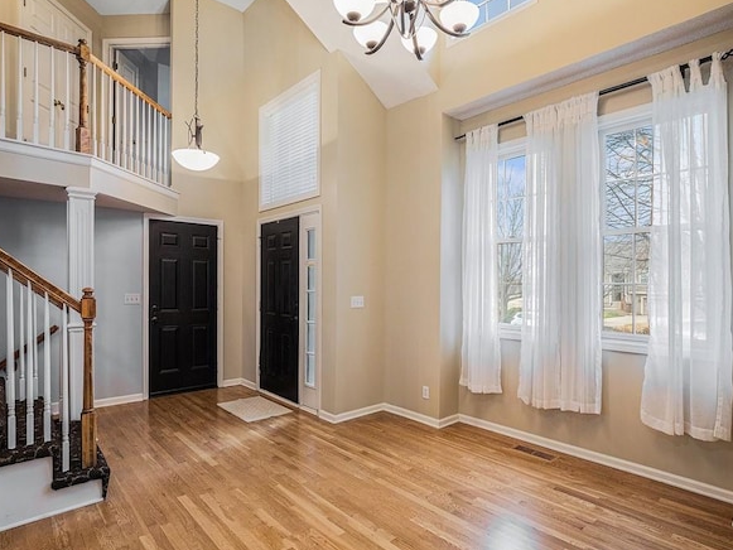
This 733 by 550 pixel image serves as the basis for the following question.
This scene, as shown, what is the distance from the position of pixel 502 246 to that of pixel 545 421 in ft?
5.21

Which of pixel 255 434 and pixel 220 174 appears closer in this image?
pixel 255 434

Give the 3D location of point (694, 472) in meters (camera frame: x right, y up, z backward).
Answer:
(2.21, -1.33, -2.83)

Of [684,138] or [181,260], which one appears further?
[181,260]

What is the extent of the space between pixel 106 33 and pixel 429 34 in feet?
17.0

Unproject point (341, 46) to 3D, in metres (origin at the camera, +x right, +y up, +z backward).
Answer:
(-0.24, 2.19, -4.15)

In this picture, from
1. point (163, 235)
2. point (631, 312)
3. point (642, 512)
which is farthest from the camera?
point (163, 235)

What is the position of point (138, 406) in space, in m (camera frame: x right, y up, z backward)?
(-2.56, -1.48, -4.79)

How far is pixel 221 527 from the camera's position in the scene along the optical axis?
2427 mm

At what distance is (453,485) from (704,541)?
140 cm

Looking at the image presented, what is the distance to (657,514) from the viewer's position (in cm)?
256

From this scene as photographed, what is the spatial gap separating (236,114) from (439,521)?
17.9 ft

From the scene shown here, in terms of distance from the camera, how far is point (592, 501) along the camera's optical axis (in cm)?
271

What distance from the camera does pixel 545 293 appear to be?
349 cm

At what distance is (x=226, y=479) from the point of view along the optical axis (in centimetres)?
302

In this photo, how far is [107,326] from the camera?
16.1ft

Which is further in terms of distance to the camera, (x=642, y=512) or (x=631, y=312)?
(x=631, y=312)

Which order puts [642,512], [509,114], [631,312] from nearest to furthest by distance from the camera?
1. [642,512]
2. [631,312]
3. [509,114]

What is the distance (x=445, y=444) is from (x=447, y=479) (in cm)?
67

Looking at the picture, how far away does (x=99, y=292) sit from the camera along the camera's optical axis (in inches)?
192

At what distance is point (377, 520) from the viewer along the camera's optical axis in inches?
98.6

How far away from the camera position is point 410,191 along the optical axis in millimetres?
4439

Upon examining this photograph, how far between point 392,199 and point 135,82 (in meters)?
4.39
